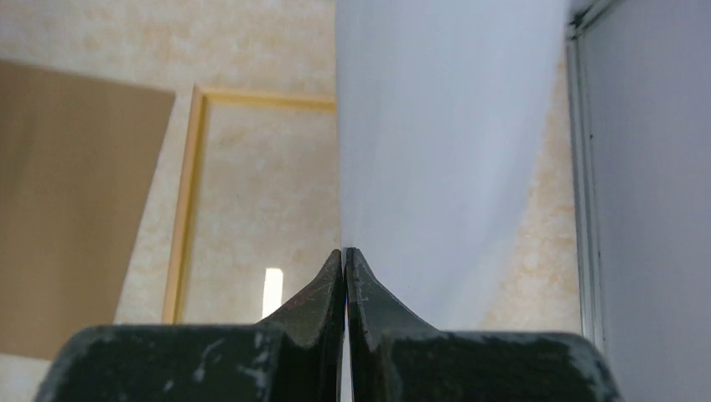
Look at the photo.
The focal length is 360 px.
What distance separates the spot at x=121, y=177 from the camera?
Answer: 52.5 cm
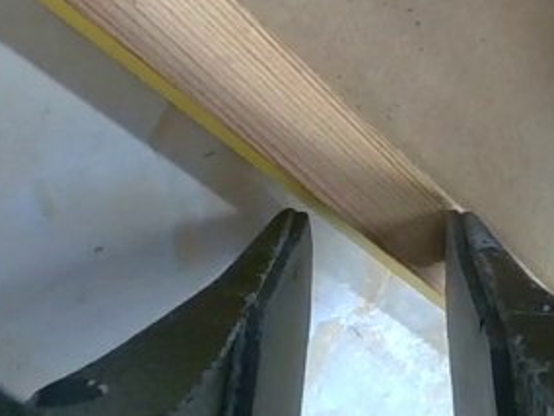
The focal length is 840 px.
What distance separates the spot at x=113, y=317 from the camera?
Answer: 14.2 cm
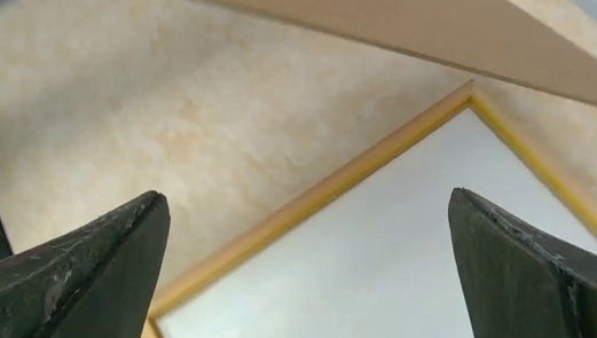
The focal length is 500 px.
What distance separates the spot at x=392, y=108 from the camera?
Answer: 55.9 cm
